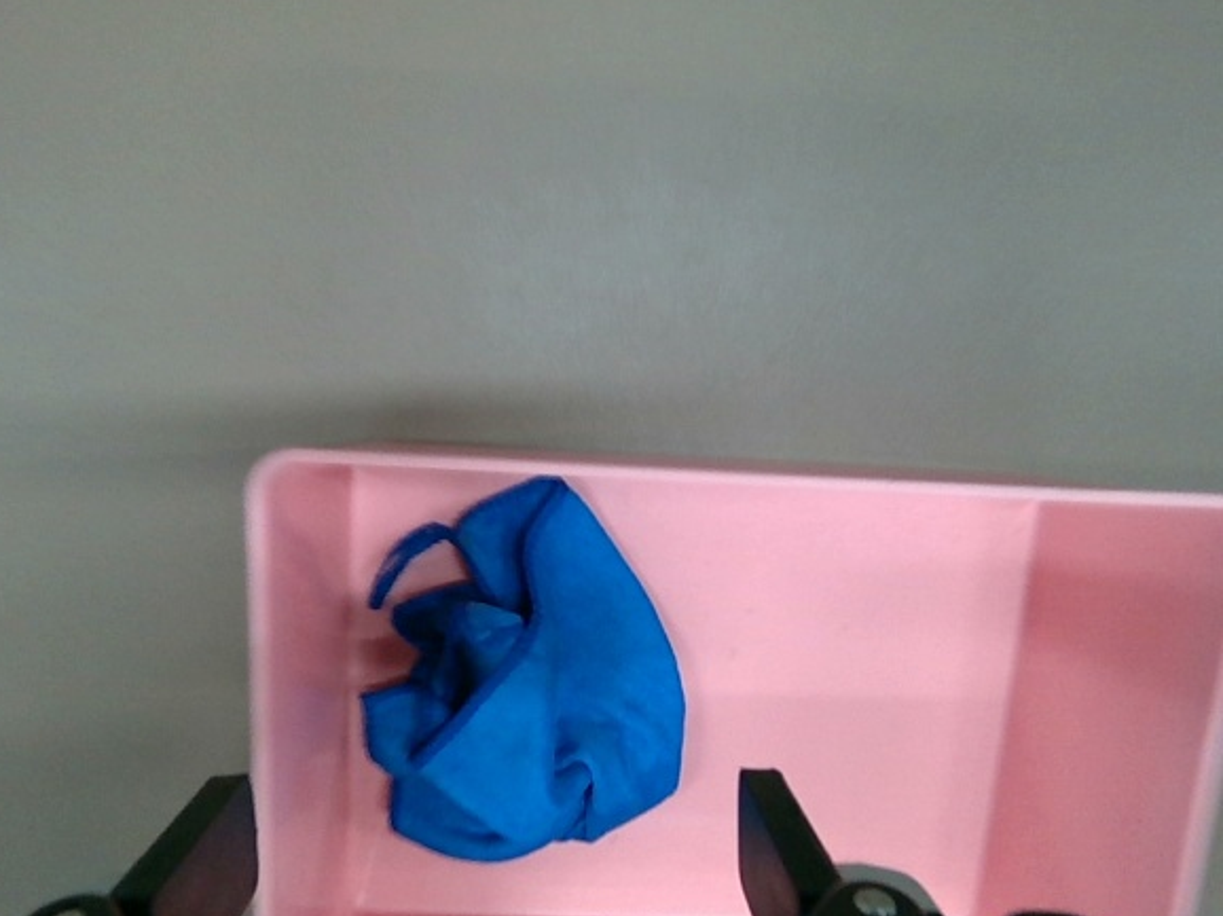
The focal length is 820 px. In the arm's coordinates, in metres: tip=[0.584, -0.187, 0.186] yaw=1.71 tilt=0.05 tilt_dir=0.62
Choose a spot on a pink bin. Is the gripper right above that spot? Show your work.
Pink bin: at (972, 669)
Where the gripper would land: (511, 570)
Gap right in the picture ≈ 0.206 m
Gap up in the picture ≈ -0.056 m
Picture right, in the arm's axes = (cos(yaw), sin(yaw)) = (cos(1.71), sin(1.71)) = (-0.139, 0.990)
Picture up, in the arm's axes = (-sin(yaw), cos(yaw)) = (-0.990, -0.139)
Move = gap right × picture right + gap up × picture up = 0.206 × (-0.139, 0.990) + (-0.056) × (-0.990, -0.139) = (0.027, 0.212) m
Target = tip + move = (0.584, -0.187) + (0.027, 0.212) = (0.611, 0.025) m
Length of the move = √(0.027² + 0.212²) = 0.214 m
Lined up (within 0.02 m)? 0.214 ≥ 0.02, so no
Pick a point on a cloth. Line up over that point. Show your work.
Cloth: at (530, 733)
Where the gripper would land: (511, 570)
Gap right in the picture ≈ 0.006 m
Gap up in the picture ≈ -0.058 m
Picture right, in the arm's axes = (cos(yaw), sin(yaw)) = (cos(1.71), sin(1.71)) = (-0.139, 0.990)
Picture up, in the arm's axes = (-sin(yaw), cos(yaw)) = (-0.990, -0.139)
Move = gap right × picture right + gap up × picture up = 0.006 × (-0.139, 0.990) + (-0.058) × (-0.990, -0.139) = (0.057, 0.014) m
Target = tip + move = (0.584, -0.187) + (0.057, 0.014) = (0.641, -0.173) m
Length of the move = √(0.057² + 0.014²) = 0.059 m
Lined up already (within 0.02 m)? 0.059 ≥ 0.02, so no
